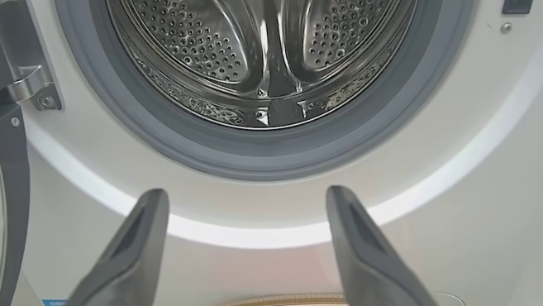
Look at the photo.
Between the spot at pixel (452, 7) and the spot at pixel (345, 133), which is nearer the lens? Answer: the spot at pixel (452, 7)
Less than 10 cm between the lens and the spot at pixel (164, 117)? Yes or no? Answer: no
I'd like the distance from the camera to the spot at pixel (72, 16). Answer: 30.5 cm
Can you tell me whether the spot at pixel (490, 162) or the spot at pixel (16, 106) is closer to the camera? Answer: the spot at pixel (16, 106)
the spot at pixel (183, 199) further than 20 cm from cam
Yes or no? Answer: yes
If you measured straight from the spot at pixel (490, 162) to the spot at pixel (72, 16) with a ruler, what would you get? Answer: 38.3 cm
